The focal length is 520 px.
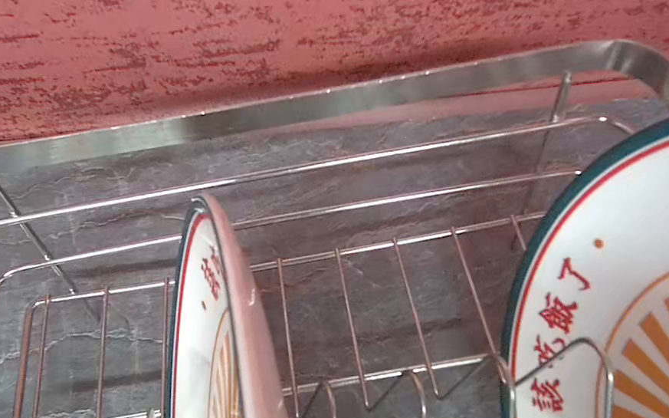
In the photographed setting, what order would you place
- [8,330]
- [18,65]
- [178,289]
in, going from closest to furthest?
[178,289], [8,330], [18,65]

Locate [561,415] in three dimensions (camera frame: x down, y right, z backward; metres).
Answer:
(0.078, 0.091, -0.210)

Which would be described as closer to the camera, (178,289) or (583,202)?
(178,289)

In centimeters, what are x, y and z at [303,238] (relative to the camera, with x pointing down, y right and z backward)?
(1.6, -1.9, -29.9)

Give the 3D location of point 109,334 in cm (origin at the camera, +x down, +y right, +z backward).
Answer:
(6.5, -12.4, -27.3)

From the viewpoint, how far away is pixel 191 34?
0.309 metres

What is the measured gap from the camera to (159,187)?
1.055 ft

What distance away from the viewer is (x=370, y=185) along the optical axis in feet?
1.035

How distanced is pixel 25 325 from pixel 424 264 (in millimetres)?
223

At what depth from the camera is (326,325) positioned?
0.271 m

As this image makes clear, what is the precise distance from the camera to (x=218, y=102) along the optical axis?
0.359 meters

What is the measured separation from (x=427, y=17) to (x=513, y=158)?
0.094 meters

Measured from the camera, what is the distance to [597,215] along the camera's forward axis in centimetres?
19.4

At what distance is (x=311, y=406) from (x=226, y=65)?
20.3cm

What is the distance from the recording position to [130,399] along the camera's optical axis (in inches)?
10.01

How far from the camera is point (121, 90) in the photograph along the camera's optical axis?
0.343 m

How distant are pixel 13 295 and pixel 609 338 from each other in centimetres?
30.2

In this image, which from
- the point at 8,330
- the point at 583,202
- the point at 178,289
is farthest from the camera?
the point at 8,330

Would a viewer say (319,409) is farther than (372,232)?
No

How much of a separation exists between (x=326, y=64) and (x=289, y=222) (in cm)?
10.2

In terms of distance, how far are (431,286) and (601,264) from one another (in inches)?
3.88

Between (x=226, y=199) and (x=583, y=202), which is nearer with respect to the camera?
(x=583, y=202)

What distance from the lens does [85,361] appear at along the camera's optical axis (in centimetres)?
26.5
